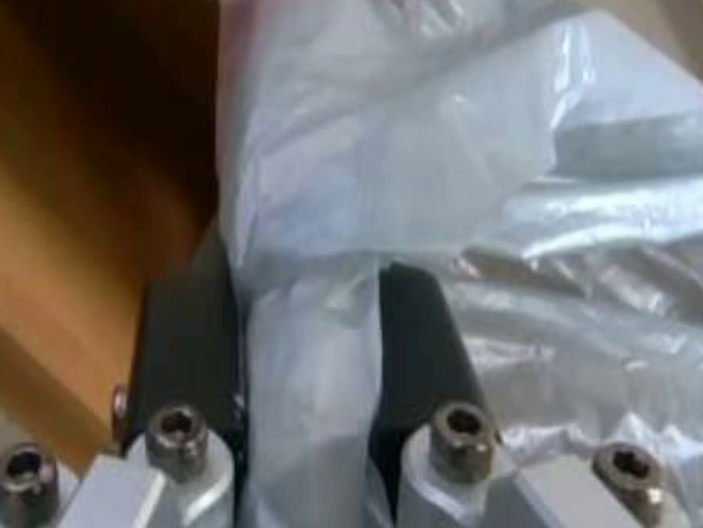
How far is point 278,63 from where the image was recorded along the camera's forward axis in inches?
4.66

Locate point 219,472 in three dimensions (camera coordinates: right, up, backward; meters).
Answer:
(-0.016, -0.019, -0.093)

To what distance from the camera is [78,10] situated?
22.88 inches

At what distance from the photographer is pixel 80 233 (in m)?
0.494

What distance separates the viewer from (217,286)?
0.118 m

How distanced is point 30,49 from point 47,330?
170 mm

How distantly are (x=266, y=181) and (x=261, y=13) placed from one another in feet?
0.079

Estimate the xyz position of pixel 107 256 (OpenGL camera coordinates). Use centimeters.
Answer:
(-16.9, 0.4, -50.9)

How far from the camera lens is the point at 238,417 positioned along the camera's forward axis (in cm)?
10.1

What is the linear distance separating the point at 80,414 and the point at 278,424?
0.391 m

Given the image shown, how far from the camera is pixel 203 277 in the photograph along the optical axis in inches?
4.78

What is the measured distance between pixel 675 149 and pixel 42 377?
38.1 centimetres

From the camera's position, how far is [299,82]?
0.117 metres

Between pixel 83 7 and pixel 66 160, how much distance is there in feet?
0.425

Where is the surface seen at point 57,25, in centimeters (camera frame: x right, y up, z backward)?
(-22.4, 13.7, -55.2)

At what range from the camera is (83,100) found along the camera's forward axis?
1.788 feet

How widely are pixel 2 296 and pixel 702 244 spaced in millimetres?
376

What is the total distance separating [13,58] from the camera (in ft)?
1.628
